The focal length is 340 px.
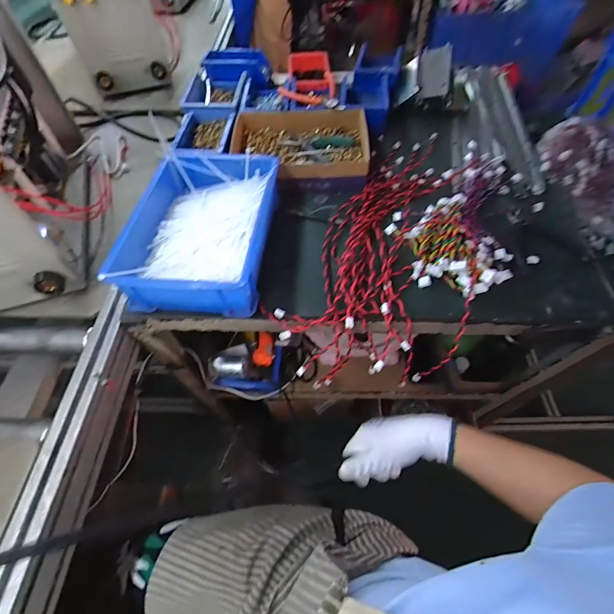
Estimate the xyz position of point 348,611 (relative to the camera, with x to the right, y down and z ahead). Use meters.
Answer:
(0.030, 0.222, 0.245)

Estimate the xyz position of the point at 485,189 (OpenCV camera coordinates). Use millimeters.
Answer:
(334, -221, 631)

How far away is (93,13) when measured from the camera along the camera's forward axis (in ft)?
2.58

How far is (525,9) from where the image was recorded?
5.299ft

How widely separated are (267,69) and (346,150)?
38.4 cm

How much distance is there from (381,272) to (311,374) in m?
0.41

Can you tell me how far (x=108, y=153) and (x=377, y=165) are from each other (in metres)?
0.60

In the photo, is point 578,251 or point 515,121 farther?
point 515,121

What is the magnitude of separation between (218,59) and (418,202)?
0.60 meters

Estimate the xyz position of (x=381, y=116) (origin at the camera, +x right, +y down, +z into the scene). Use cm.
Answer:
(16.0, -41.0, 72.7)

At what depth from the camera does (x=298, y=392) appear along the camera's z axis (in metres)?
0.84

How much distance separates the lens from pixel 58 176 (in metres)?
0.68

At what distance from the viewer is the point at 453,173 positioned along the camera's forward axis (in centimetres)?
66.7

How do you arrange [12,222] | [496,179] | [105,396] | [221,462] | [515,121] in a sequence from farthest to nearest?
[221,462], [515,121], [496,179], [105,396], [12,222]

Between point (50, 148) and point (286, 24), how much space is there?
1.05 metres

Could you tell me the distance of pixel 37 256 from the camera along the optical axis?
18.71 inches

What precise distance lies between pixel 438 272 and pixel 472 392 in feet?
1.41

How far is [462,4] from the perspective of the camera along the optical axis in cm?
148.4

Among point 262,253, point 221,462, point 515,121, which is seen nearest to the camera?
point 262,253

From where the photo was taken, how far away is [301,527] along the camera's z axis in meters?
0.49

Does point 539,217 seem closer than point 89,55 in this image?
Yes

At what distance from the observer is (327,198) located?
65.8cm

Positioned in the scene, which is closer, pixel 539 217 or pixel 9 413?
pixel 539 217
